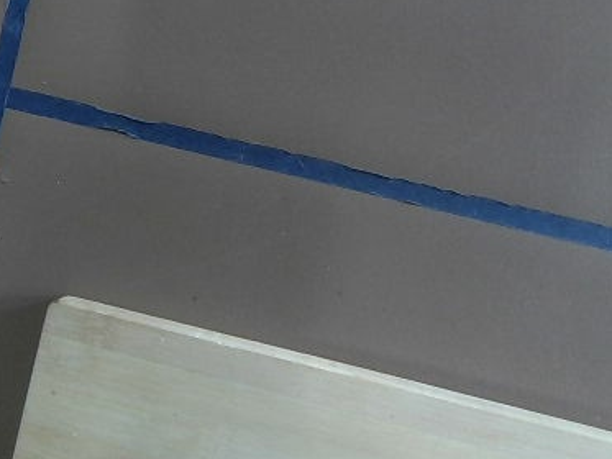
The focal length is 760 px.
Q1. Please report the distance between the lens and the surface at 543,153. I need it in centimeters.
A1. 33.5

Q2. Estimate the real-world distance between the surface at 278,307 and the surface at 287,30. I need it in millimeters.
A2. 123

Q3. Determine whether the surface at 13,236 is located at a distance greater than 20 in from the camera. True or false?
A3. false

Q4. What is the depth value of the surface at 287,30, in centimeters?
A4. 33.1

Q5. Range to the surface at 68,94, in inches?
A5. 13.1

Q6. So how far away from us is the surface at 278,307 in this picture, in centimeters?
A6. 33.9

